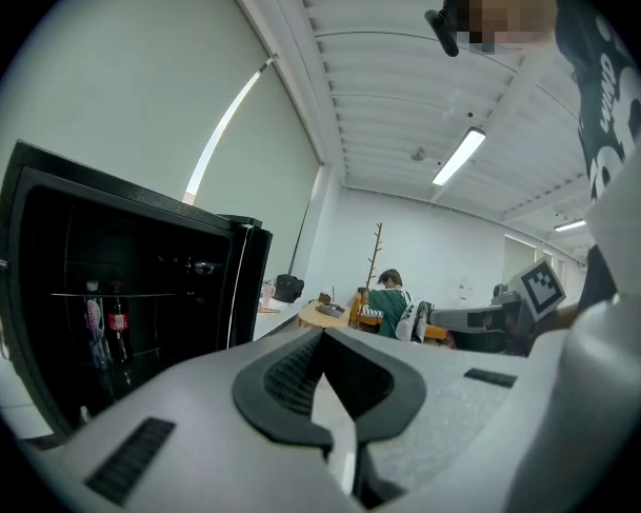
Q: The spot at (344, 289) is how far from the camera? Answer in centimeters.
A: 322.0cm.
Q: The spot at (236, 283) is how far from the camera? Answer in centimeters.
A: 30.2cm.
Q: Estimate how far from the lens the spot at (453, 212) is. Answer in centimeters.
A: 279.1cm.
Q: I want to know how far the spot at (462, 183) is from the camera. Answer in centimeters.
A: 215.7cm.
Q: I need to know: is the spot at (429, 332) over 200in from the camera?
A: No.
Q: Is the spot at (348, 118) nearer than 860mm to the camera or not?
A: No.
